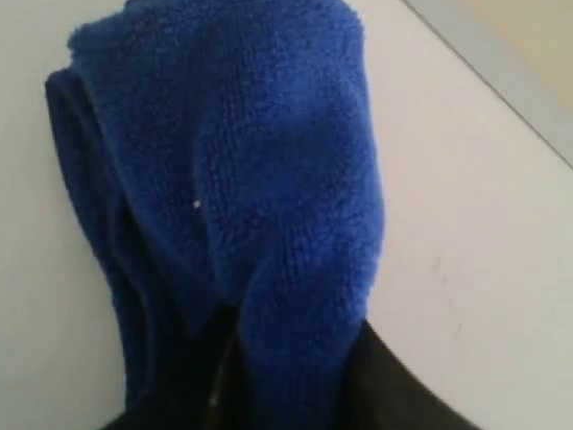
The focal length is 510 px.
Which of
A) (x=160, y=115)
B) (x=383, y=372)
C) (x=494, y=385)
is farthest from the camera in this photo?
(x=494, y=385)

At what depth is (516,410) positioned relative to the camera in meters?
0.166

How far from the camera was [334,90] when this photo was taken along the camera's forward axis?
0.315ft

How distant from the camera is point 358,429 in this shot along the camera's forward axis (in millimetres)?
70

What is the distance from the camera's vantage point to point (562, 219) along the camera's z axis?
0.592 feet

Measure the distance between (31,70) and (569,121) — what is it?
0.176 m

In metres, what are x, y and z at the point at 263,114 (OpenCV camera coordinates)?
(-0.004, -0.018, 0.091)

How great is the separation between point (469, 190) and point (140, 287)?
0.108m

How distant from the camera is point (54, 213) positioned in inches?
5.12

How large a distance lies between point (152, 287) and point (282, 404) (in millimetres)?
56

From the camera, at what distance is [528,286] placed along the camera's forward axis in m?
0.173

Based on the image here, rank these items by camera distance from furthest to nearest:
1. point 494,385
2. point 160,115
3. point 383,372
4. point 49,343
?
point 494,385
point 49,343
point 160,115
point 383,372

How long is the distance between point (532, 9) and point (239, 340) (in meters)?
0.170

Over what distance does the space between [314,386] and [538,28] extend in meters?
0.168

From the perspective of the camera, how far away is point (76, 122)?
0.426ft

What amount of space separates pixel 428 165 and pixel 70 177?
4.19 inches

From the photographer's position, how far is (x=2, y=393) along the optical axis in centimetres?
12.3

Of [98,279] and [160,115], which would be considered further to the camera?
[98,279]

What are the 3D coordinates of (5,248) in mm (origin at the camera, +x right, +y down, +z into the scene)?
(-68, 8, 126)

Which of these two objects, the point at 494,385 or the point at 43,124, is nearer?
the point at 43,124

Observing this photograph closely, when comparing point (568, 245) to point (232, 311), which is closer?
point (232, 311)

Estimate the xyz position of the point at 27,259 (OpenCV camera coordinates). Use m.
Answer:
(-0.063, 0.011, 0.127)

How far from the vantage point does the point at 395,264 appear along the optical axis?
158 mm
